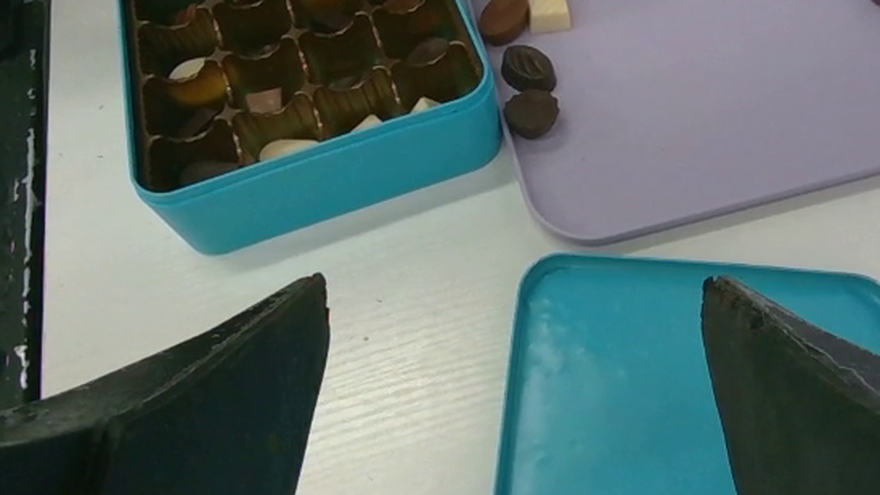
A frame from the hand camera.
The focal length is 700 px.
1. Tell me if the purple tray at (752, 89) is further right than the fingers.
Yes.
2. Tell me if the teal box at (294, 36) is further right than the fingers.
No.
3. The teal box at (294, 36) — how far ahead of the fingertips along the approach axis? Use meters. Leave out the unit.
0.235
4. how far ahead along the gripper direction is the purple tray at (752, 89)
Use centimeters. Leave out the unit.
22.7
